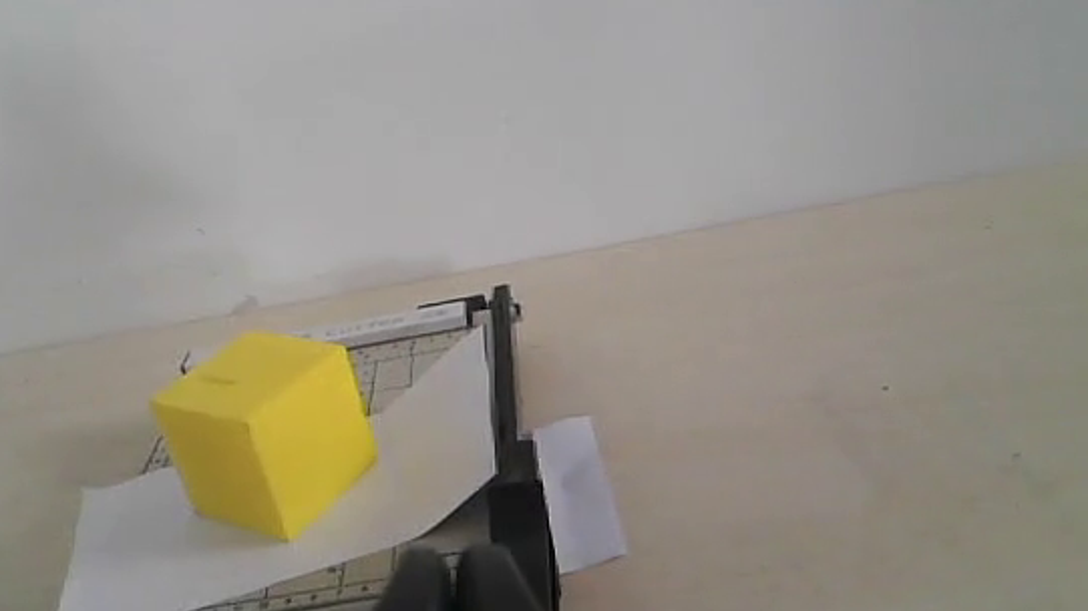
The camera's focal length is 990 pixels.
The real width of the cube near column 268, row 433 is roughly 3.3 inches.
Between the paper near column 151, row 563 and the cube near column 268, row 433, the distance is 3.2 inches.
